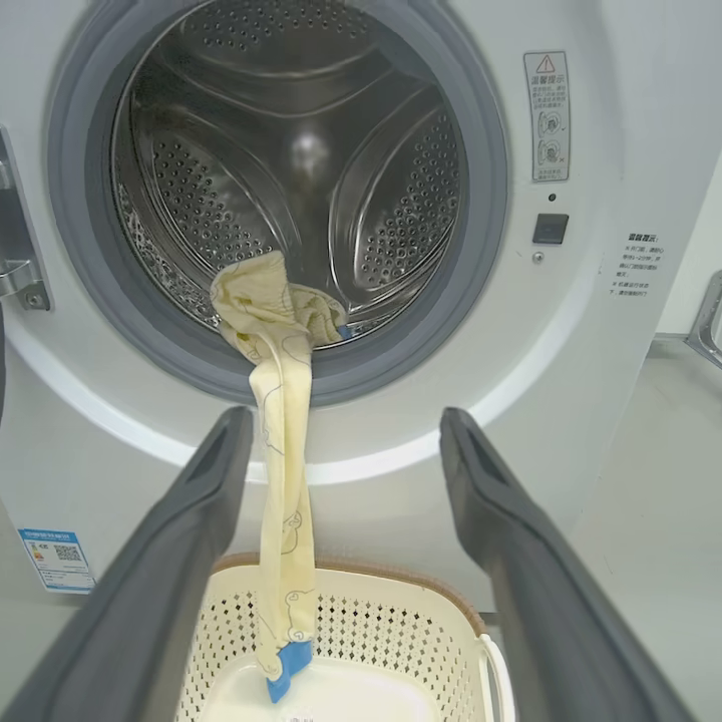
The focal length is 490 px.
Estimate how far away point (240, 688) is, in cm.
50.3
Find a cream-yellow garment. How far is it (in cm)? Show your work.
Pixel: (280, 317)
Opposite edges: (271, 253), (316, 606)
Span in the image = sqrt((316 - 271)**2 + (606 - 253)**2) = 356 px
Actual span ~ 36.0 cm
Distance from the camera = focal length * actual span / span in the image = 490 * 36.0 / 356 = 49.6 cm
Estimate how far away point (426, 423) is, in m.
0.441
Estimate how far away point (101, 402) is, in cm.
43.5
